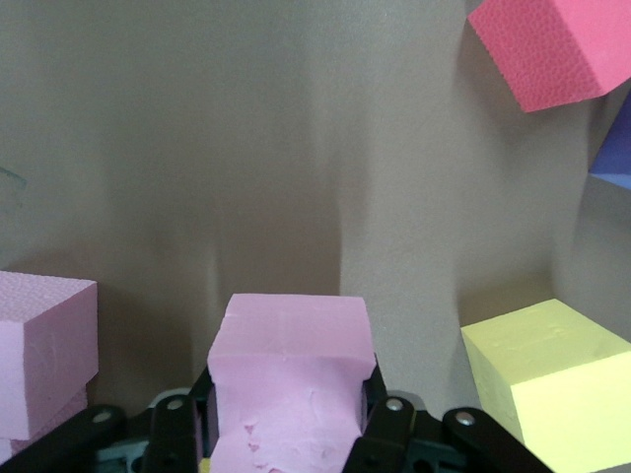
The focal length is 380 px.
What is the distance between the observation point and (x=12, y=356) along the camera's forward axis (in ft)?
0.568

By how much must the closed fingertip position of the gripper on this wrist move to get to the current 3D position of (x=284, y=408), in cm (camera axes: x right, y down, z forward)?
(-0.2, -0.4, -3.2)

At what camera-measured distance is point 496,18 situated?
17.9 centimetres

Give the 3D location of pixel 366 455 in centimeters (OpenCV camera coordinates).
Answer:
(1.1, 4.9, 8.6)

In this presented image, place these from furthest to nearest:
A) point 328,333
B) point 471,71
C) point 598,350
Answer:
point 471,71 → point 598,350 → point 328,333

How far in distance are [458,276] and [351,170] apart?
0.090m

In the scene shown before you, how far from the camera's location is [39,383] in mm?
187

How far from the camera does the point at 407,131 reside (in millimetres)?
210

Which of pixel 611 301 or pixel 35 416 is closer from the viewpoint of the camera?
pixel 35 416

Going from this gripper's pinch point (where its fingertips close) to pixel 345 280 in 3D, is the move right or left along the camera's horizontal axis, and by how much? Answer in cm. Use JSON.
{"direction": "right", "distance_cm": 2.6}

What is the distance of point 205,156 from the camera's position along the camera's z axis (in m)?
0.213

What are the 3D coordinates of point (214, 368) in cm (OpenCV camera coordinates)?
(-3.5, 4.3, 12.9)

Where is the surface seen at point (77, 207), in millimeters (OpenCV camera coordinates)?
(-139, -19, 218)

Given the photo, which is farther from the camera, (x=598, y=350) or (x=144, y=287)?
(x=144, y=287)

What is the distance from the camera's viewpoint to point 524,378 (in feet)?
0.587

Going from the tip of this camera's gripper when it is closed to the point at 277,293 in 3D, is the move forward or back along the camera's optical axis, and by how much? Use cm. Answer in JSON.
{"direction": "forward", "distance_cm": 6.5}

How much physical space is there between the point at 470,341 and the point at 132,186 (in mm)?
214

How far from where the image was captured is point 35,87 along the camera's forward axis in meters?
0.204

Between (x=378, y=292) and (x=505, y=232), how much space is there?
82 mm

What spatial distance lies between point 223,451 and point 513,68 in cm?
21.7

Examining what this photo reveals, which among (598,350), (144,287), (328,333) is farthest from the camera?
(144,287)

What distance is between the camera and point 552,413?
7.03 inches

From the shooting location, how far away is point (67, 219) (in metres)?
0.220

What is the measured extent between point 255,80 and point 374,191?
0.088 meters

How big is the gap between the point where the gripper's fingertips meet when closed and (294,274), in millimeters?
76

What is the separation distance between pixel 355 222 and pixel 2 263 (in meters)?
0.210

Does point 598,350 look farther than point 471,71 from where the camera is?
No
